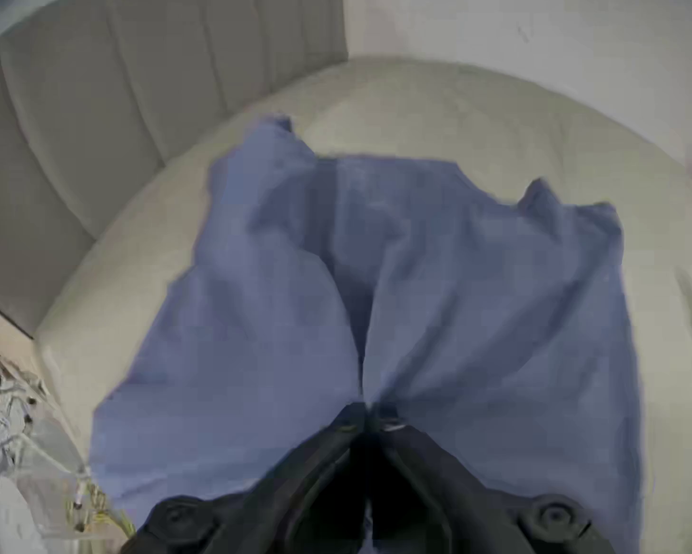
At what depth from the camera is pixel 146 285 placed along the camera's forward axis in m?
0.197

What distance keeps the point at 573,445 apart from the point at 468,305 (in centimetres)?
11.9

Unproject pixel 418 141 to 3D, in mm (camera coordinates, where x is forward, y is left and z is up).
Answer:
(282, -81, 159)

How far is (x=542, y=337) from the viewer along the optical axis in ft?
0.483

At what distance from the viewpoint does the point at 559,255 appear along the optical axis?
0.568ft

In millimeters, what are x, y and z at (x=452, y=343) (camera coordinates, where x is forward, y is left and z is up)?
(150, -64, -39)

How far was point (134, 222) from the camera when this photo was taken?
26.1 centimetres

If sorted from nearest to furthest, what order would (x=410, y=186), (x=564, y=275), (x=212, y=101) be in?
(x=564, y=275) < (x=410, y=186) < (x=212, y=101)

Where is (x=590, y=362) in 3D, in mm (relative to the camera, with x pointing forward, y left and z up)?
(131, -171, -57)

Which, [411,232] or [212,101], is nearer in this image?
[411,232]

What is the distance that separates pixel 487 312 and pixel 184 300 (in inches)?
8.40

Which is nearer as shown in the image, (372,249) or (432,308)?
(432,308)

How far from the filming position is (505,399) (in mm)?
132

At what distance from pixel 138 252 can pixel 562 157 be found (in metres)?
0.522

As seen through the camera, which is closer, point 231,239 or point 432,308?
point 432,308

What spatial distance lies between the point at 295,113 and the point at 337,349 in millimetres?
382

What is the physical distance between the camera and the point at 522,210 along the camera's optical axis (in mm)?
208

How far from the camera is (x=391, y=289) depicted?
17.4 cm

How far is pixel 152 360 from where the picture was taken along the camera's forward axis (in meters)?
0.158

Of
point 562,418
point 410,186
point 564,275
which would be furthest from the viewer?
point 410,186

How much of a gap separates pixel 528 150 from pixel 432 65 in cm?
57.1

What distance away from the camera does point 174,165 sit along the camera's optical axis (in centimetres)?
33.4

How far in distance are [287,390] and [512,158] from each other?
0.324 m
